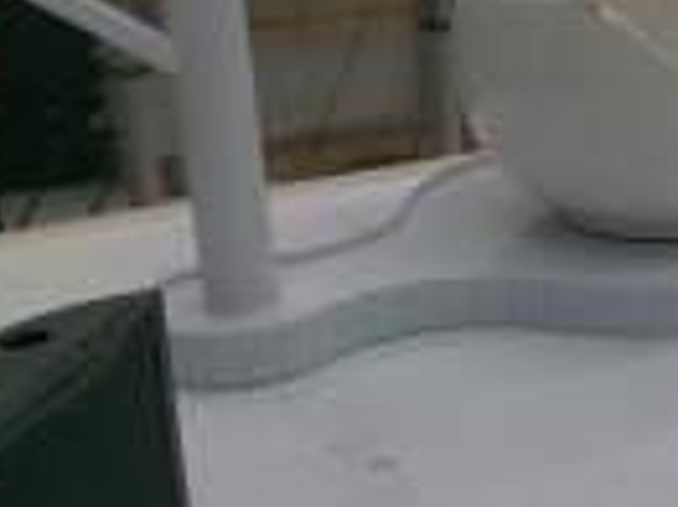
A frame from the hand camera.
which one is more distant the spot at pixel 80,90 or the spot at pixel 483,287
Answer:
The spot at pixel 80,90.
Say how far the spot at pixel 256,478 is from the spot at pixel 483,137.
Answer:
About 14.4cm.
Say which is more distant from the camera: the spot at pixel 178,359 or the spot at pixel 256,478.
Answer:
The spot at pixel 178,359.
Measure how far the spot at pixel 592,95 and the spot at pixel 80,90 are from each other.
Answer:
About 239.8cm.
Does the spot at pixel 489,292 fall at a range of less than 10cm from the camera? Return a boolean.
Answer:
False
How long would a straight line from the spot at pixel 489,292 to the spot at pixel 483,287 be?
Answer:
About 0.2cm.
